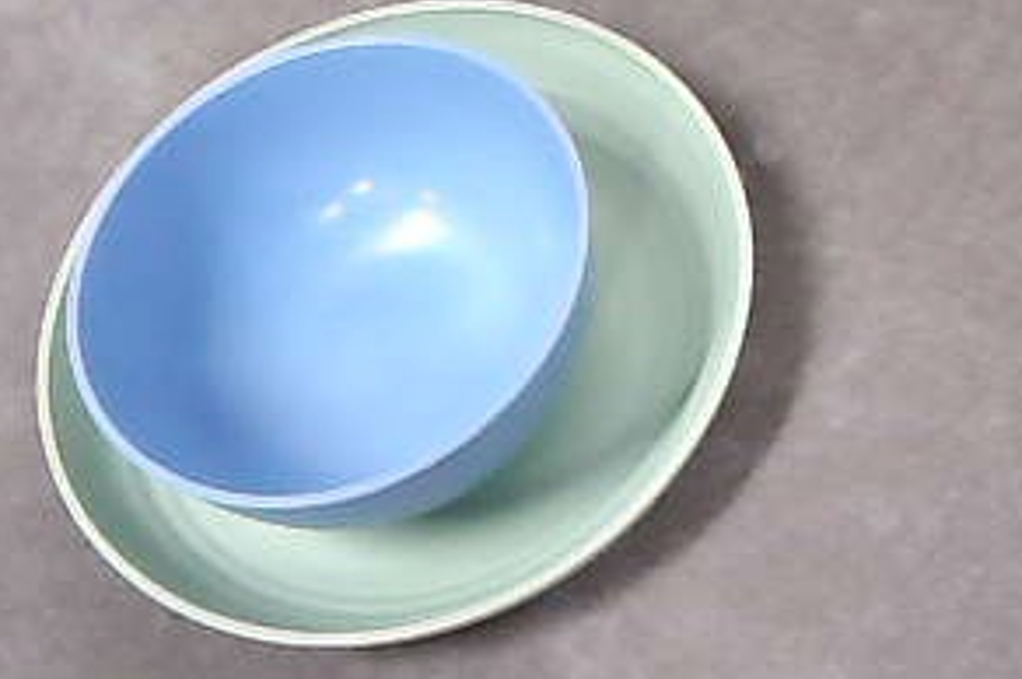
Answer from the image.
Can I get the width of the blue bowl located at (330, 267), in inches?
5.0 inches.
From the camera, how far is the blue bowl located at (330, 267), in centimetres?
44.2 centimetres.
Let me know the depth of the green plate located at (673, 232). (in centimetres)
42.7 centimetres.
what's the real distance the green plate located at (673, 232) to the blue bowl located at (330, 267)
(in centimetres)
9.7 centimetres.
